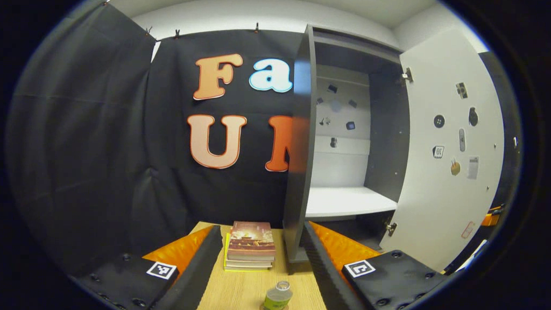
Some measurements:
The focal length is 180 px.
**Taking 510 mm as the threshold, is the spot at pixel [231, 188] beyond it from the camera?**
yes

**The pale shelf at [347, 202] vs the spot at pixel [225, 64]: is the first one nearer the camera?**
yes

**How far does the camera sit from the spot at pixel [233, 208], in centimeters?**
92.3

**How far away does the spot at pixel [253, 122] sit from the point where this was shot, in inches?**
34.1

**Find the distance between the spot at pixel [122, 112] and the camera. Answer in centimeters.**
58.1

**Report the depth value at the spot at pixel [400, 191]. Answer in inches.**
18.4

